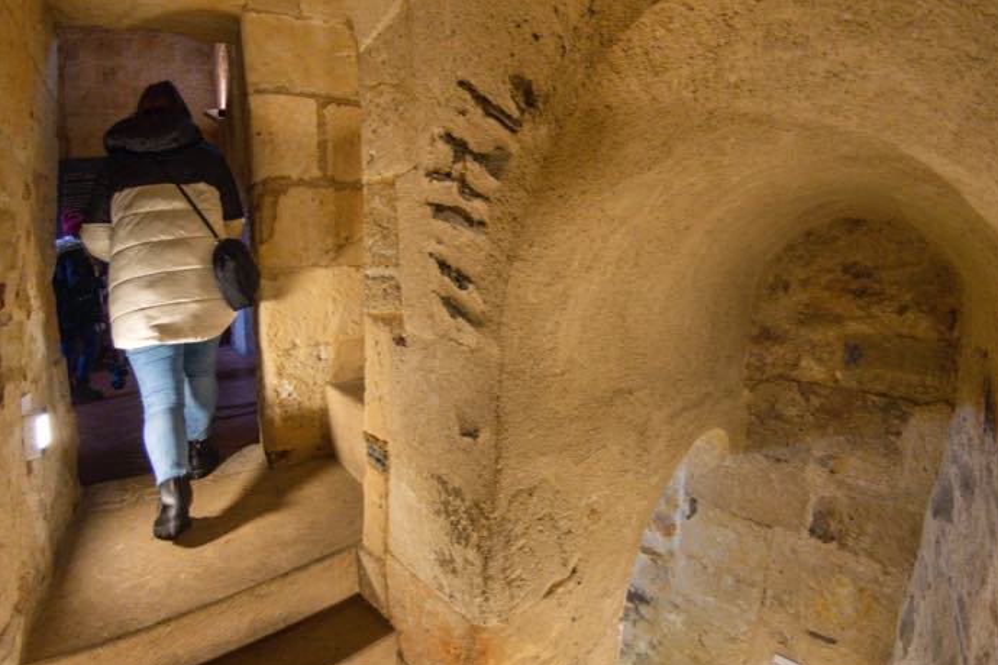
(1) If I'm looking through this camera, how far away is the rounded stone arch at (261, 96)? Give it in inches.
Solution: 105.1
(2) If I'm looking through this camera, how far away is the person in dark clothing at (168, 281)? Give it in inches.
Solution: 91.9
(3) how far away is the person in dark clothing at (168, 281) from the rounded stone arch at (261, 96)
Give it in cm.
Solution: 79.4
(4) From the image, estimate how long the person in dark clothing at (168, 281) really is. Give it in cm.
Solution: 141.7
